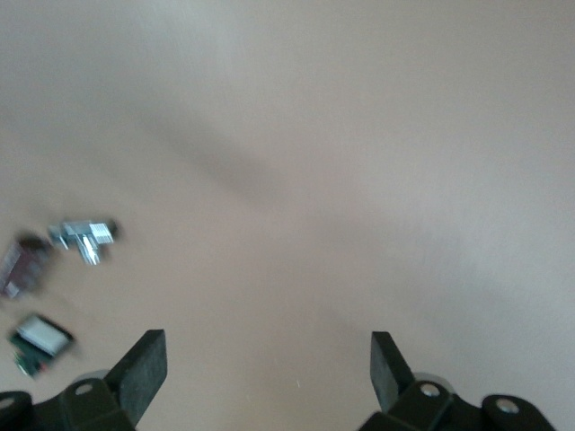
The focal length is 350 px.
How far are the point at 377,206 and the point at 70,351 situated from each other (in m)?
0.367

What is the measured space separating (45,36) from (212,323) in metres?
0.312

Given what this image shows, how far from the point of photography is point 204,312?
0.363 metres

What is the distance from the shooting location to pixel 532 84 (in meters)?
0.300

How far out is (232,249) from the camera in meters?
0.346

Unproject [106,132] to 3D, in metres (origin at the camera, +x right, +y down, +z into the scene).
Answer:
(-0.174, -0.082, 0.327)

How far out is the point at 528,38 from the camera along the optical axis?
29.2 cm

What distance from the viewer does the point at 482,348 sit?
358 millimetres

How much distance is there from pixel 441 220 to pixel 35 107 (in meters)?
0.398

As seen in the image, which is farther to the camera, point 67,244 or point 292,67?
point 67,244

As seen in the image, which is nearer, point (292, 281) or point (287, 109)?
point (287, 109)

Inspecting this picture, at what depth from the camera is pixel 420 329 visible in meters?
0.356

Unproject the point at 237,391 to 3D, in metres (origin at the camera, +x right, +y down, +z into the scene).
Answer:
(-0.058, 0.191, 0.384)

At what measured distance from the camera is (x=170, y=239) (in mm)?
347

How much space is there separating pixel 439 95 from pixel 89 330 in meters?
0.425

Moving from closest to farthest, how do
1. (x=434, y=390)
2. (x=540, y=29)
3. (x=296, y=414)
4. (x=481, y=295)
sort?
(x=434, y=390)
(x=540, y=29)
(x=481, y=295)
(x=296, y=414)

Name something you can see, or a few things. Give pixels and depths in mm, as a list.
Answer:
- white-faced black button [40,337]: 356 mm

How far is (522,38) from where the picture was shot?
292 millimetres
